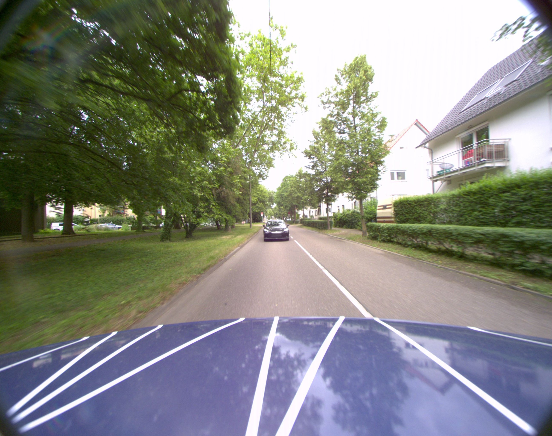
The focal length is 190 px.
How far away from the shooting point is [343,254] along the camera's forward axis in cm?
853

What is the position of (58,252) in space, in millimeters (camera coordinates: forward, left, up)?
(10237, 11524, -1698)

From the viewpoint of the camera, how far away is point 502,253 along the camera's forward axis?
447 cm

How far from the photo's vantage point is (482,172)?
34.3ft

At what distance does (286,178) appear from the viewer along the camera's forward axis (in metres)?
54.5

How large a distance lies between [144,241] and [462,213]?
2012cm

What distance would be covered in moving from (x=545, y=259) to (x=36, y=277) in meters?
13.2

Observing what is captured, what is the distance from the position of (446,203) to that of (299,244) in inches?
315

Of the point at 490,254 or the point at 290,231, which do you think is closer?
the point at 490,254

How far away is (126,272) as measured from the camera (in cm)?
625

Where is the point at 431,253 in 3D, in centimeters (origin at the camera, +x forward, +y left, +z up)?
(683, -543, -119)

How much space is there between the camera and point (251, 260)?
789cm

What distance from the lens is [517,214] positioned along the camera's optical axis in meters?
6.95

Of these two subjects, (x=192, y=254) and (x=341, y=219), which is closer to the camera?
(x=192, y=254)

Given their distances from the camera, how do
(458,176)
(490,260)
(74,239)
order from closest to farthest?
(490,260) → (458,176) → (74,239)

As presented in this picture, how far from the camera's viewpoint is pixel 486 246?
478 cm

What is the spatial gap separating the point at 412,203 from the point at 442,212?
2.14m

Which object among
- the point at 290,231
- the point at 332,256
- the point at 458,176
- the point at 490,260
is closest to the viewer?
the point at 490,260

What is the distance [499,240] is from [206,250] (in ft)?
33.7

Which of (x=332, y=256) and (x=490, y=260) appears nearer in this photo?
(x=490, y=260)

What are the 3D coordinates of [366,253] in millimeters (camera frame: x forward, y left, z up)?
(8618, -3987, -1489)

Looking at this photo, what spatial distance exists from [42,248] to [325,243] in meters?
17.2

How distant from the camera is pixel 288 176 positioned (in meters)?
47.3
